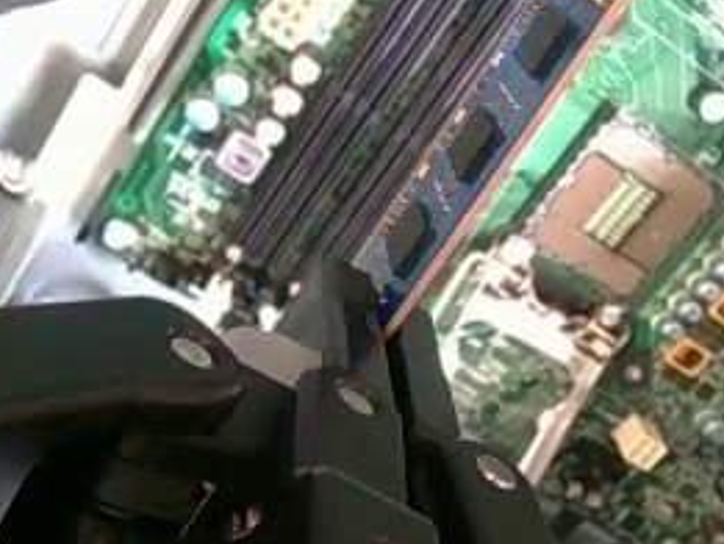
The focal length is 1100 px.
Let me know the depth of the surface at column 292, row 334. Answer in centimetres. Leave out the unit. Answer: 14.9
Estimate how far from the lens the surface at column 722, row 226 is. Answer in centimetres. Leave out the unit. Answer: 31.0
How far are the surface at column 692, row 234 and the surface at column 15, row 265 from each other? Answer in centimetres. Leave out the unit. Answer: 18.6
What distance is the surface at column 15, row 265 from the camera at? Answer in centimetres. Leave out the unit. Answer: 29.9
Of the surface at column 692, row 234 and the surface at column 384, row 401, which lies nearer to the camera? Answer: surface at column 384, row 401
